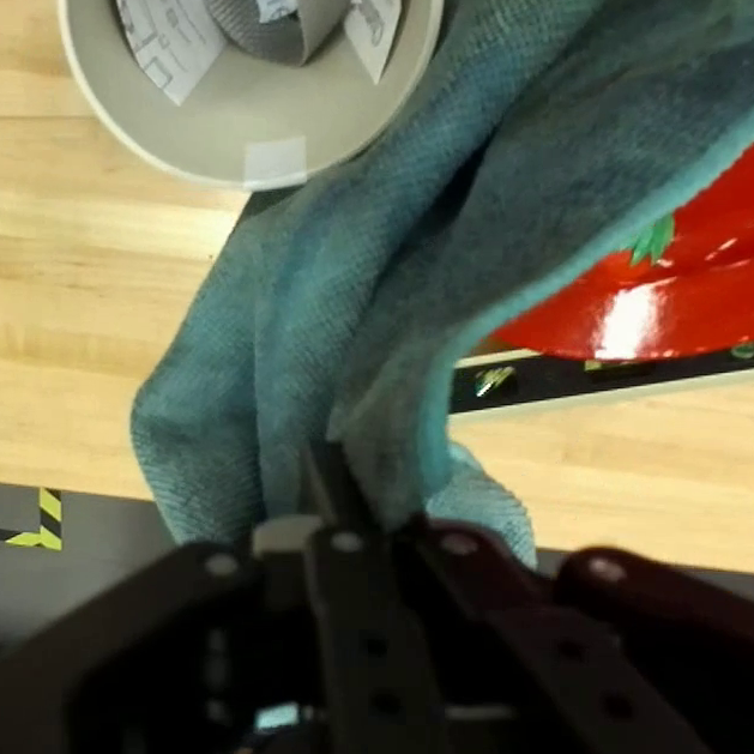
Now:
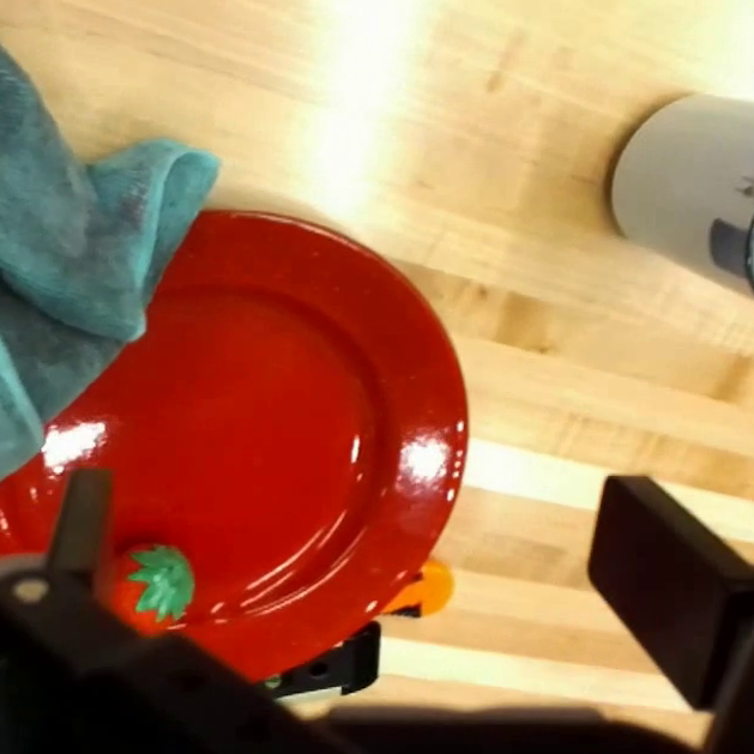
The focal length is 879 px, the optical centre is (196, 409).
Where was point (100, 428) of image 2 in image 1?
hidden
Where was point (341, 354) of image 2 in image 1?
out of view
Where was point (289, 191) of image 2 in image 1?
out of view
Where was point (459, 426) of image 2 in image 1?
out of view
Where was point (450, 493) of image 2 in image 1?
out of view
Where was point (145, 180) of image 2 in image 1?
out of view
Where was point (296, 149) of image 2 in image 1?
out of view
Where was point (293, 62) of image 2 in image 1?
out of view
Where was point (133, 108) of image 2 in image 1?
out of view
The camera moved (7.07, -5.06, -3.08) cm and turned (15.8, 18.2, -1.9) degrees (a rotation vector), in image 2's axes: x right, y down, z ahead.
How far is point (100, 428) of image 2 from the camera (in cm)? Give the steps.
Same point in image 1: hidden, so can't triangulate
Estimated depth ≈ 40.0 cm
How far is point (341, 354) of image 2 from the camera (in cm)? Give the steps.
Same point in image 1: out of view, so can't triangulate
Estimated depth ≈ 40.5 cm
